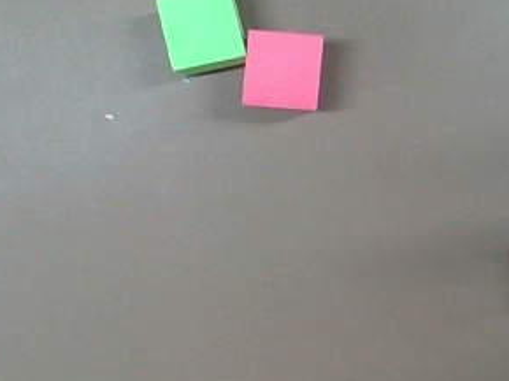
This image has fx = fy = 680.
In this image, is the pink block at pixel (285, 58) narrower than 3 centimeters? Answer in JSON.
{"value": false}
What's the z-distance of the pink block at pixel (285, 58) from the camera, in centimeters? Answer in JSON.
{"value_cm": 54.6}
